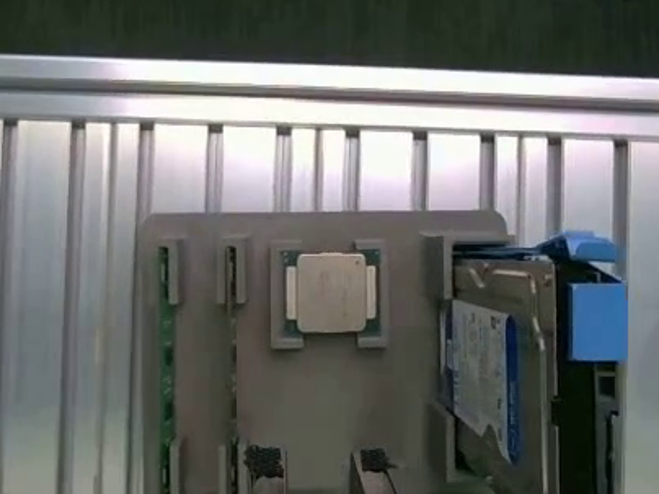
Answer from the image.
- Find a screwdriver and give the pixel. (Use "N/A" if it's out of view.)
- N/A
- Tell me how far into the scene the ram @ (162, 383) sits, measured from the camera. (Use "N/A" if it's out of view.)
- 13.3 in
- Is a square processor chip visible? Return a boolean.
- true
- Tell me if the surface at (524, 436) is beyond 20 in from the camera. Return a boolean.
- false
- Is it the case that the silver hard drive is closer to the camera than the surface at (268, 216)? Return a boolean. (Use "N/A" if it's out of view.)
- true
